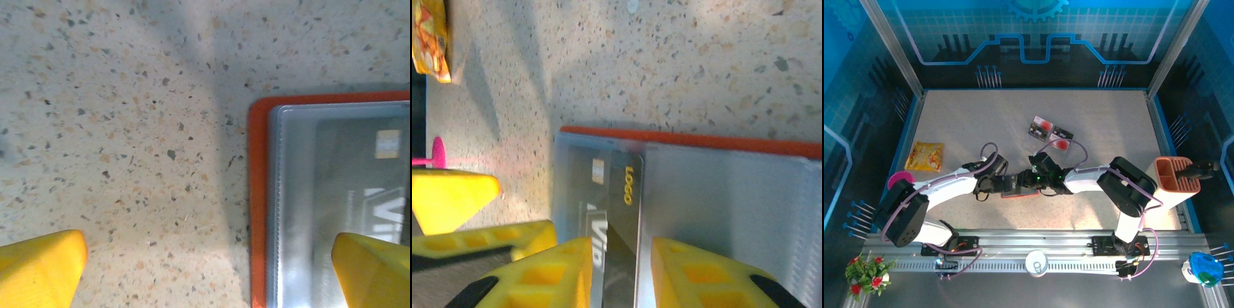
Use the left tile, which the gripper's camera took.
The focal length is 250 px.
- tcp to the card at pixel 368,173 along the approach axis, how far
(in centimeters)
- 1.8cm
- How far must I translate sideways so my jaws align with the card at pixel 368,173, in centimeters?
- right: 6.4cm
